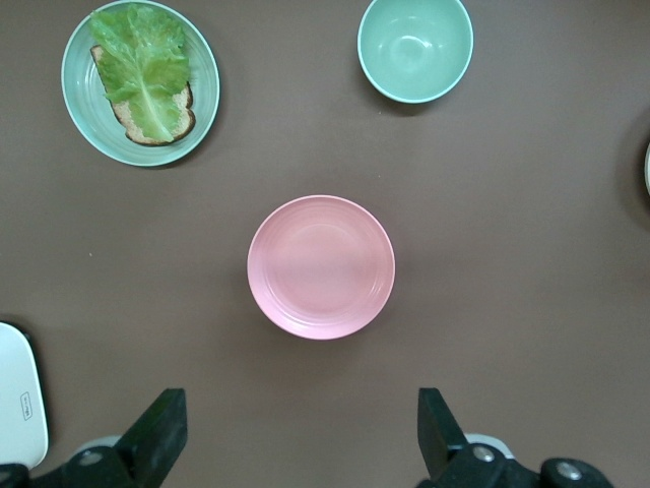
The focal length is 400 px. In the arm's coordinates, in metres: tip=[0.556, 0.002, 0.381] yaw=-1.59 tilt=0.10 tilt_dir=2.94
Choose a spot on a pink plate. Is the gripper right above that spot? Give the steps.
Pink plate: pixel (321, 259)
Going straight down, the gripper lands at: (326, 240)
Gap right in the picture: about -0.007 m
Gap up in the picture: about -0.026 m
Picture right, in the arm's axes = (cos(yaw), sin(yaw)) = (cos(-1.59), sin(-1.59)) = (-0.019, -1.000)
Picture up, in the arm's axes = (-sin(yaw), cos(yaw)) = (1.000, -0.019)
Move = gap right * picture right + gap up * picture up = -0.007 * (-0.019, -1.000) + (-0.026) * (1.000, -0.019) = (-0.026, 0.007) m
New position = tip + move = (0.556, 0.002) + (-0.026, 0.007) = (0.530, 0.009) m
Length of the move = sqrt((-0.026)^2 + 0.007^2) = 0.027 m
Lined up (within 0.02 m)? 0.027 >= 0.02, so no
